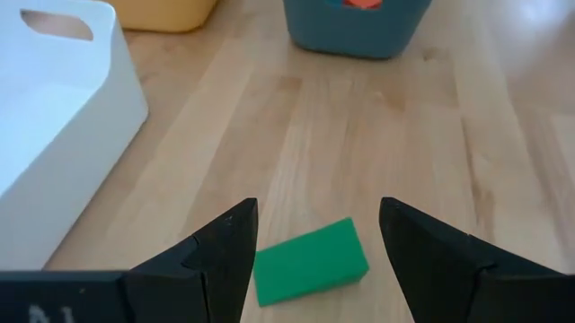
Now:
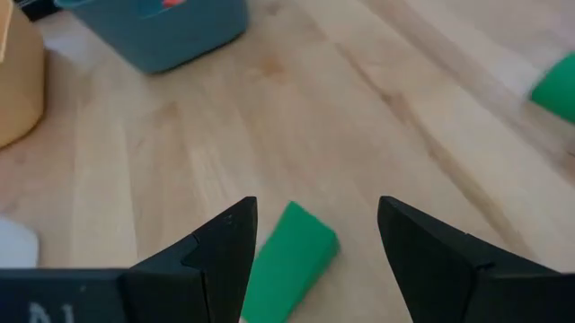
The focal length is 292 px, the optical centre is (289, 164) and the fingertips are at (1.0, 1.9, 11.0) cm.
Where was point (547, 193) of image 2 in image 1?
out of view
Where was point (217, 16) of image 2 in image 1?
[380, 35]
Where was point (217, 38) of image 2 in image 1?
[367, 51]
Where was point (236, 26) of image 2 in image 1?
[389, 51]
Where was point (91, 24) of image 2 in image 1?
out of view
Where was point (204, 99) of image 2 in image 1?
[326, 91]
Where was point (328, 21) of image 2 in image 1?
[468, 94]
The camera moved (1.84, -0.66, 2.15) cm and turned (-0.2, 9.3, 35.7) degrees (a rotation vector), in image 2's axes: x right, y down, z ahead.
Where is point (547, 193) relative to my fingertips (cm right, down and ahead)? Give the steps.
Same point in image 1: out of view, so can't triangulate
Depth by eye ≈ 14.5 cm
Right of the camera ≈ 13.0 cm
Down from the camera ≈ 1.5 cm
Offset = (right, down, depth) − fingertips = (13.0, 1.5, 14.5) − (1.0, 1.9, 11.0) = (12.0, -0.4, 3.5) cm
Is that point where the fingertips would close? no
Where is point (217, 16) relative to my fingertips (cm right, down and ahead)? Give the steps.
Same point in image 1: (380, 35)
Lens distortion: small
Corrected for the turn = (380, 35) rotated by (0.2, -9.3, -35.7) degrees = (243, 21)
Disparity in x = 243 − 217 = 26 px
Pixels from centre = 243 − 289 = -46 px
Depth = (focal length × move right − pixels from centre × move ahead) / disparity = (292 × 1.84 − (-46) × 2.15) / 26 = (537.28 − (-98.9)) / 26 = 636.18 / 26 = 24.5 cm
Right of the camera = (x − centre x) × depth / focal length = (217 − 289) × 24.5 / 292 = -6.0 cm
Down from the camera = (y − centre y) × depth / focal length = (16 − 164) × 24.5 / 292 = -12.4 cm
Offset = (right, down, depth) − fingertips = (-6.0, -12.4, 24.5) − (1.0, 1.9, 11.0) = (-7.0, -14.3, 13.5) cm
Is that point where the fingertips would close? no
